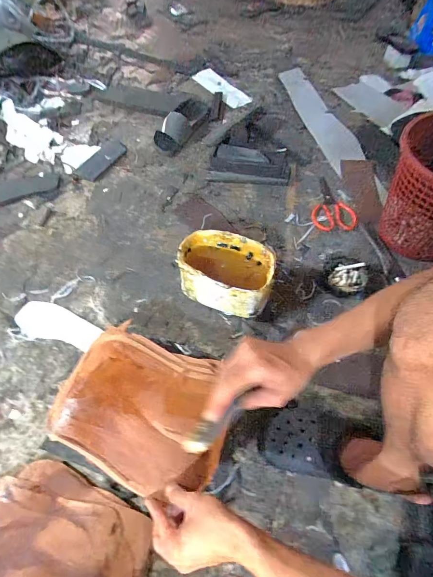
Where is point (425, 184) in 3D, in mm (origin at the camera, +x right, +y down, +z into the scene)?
(399, -198, 629)

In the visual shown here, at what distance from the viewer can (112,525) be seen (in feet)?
1.61

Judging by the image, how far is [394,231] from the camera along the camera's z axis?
2.466 feet

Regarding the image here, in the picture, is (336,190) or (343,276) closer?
(343,276)

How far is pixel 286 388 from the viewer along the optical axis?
384 millimetres

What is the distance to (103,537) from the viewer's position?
48.1 cm

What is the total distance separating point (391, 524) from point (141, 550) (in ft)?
1.32

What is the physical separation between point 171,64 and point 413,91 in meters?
0.84

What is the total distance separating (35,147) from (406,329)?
3.904 feet

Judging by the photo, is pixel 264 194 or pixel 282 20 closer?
pixel 264 194

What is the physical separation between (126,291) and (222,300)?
0.24m

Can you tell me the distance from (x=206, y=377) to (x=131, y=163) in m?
0.77

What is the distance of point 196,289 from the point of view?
2.167 feet

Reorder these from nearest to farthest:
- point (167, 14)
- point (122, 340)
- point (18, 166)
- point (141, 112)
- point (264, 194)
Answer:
point (122, 340)
point (264, 194)
point (18, 166)
point (141, 112)
point (167, 14)

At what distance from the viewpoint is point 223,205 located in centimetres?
87.7

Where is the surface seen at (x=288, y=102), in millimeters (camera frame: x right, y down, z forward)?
(258, -678, 1176)

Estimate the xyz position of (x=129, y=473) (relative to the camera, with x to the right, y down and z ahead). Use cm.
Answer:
(-12.5, 26.6, 43.7)

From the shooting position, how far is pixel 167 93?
119.4 centimetres

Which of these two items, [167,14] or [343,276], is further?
[167,14]

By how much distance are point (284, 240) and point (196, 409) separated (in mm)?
502

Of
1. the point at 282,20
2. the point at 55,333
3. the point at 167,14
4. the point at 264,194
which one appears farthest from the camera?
the point at 167,14

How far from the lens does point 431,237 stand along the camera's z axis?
69.0 centimetres

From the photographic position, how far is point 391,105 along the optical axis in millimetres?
1070
